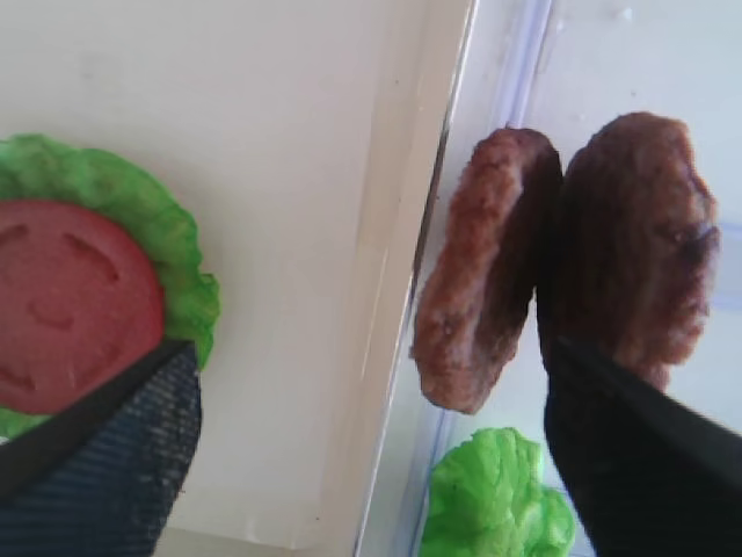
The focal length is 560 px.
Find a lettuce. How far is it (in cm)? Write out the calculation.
Location: (39, 168)
Endpoints: (14, 136), (219, 308)
Span in pixels = √((219 − 14)² + (308 − 136)²) = 268 px
True span ≈ 9.2 cm
Distance from the camera = focal length × true span ÷ span in pixels = 560 × 9.2 ÷ 268 = 19.2 cm
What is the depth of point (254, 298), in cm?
23.2
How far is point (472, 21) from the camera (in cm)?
20.5
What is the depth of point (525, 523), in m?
0.192
